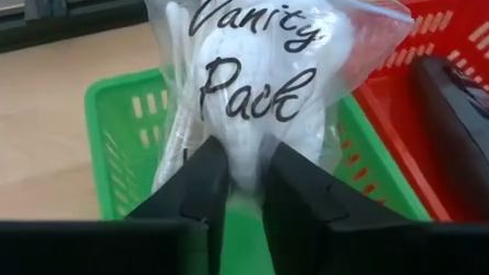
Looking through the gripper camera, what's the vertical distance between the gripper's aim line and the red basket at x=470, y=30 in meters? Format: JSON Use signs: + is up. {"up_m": 0.016}
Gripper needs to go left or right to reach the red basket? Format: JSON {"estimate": "right"}
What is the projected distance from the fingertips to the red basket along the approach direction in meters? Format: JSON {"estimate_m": 0.113}
